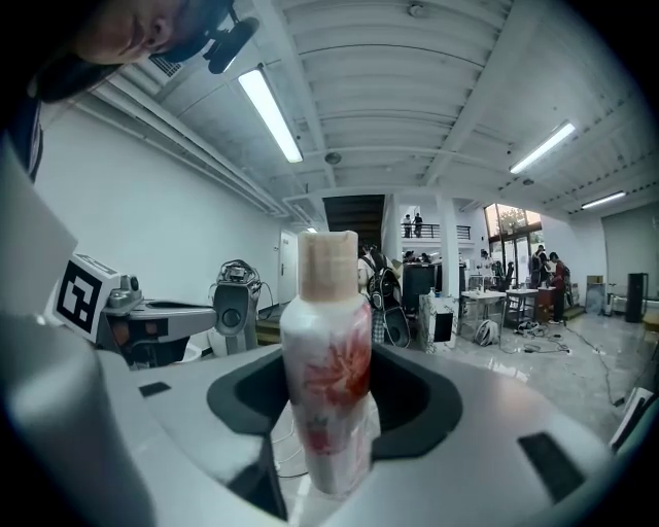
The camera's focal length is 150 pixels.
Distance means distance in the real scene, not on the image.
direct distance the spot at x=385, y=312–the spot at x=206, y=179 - 3.04 meters
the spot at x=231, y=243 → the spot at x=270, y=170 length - 1.42 meters
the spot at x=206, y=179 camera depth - 1.76 meters
